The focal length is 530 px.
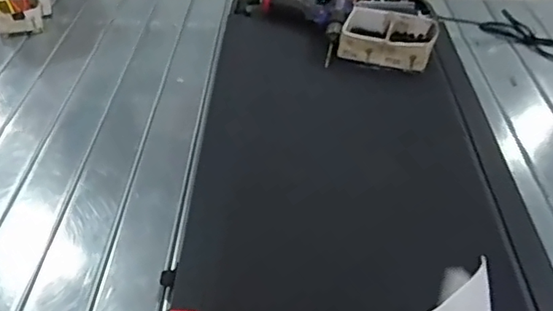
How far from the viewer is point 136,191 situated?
91.0 cm

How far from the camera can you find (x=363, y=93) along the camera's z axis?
111.5 cm

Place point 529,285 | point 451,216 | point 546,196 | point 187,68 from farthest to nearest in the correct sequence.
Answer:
point 187,68 → point 546,196 → point 451,216 → point 529,285

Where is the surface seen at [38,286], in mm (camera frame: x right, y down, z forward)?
(-360, 199, 738)

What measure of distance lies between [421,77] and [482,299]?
79.1cm

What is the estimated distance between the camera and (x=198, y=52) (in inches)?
51.18

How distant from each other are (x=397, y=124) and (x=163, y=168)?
45.1 cm

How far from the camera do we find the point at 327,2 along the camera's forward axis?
1.265 m

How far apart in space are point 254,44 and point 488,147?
0.549 m

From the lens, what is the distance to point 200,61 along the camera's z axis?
1.274 m

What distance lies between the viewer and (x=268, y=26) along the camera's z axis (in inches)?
50.47

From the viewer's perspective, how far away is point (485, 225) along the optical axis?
82.8 centimetres

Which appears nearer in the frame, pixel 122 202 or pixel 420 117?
pixel 122 202

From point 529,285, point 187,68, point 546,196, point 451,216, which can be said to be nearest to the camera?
point 529,285

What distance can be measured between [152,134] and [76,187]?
19.8 centimetres

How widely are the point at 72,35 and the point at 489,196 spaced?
111.7cm

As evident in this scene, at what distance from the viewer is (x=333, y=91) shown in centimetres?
112.6

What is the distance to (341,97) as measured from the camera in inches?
43.84

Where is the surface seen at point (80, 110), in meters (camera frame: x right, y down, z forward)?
(-0.435, -0.100, 1.109)

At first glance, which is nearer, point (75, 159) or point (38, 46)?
point (75, 159)

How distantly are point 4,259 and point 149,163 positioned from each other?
31.7cm

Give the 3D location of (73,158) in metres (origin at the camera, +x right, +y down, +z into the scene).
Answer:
(-0.404, 0.004, 0.990)

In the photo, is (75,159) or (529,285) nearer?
(529,285)
